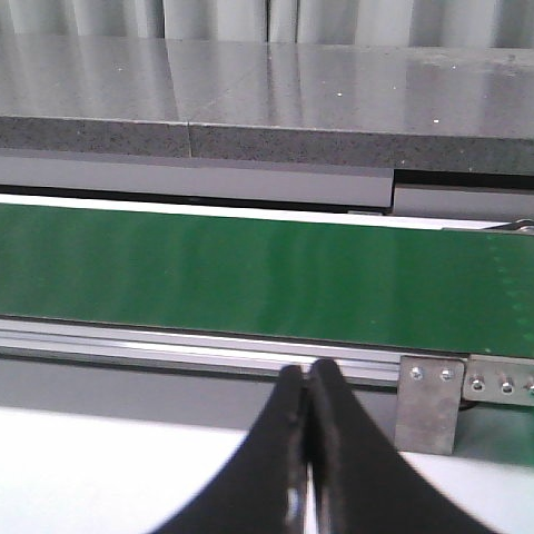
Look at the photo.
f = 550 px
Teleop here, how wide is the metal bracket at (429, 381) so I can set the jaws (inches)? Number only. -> 1.3
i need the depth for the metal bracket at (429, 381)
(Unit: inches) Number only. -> 11.8
